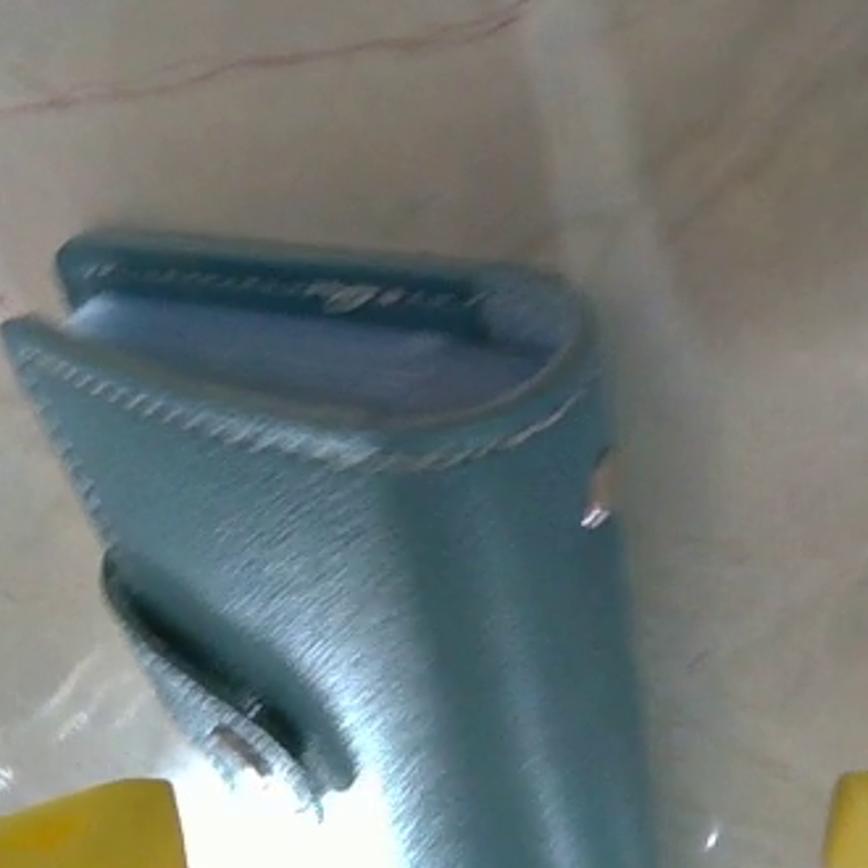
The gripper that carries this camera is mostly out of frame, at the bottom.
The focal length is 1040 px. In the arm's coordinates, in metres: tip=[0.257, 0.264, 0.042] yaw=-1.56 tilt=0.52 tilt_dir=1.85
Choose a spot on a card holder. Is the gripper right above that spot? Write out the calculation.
Card holder: pixel (335, 456)
Where the gripper would land: (555, 744)
Gap right in the picture ≈ -0.018 m
Gap up in the picture ≈ 0.033 m
Picture right, in the arm's axes = (cos(yaw), sin(yaw)) = (cos(-1.56), sin(-1.56)) = (0.011, -1.000)
Picture up, in the arm's axes = (-sin(yaw), cos(yaw)) = (1.000, 0.011)
Move = gap right × picture right + gap up × picture up = -0.018 × (0.011, -1.000) + 0.033 × (1.000, 0.011) = (0.033, 0.018) m
Target = tip + move = (0.257, 0.264) + (0.033, 0.018) = (0.290, 0.282) m
Distance to move = √(0.033² + 0.018²) = 0.038 m
Lined up (within 0.02 m)? 0.038 ≥ 0.02, so no
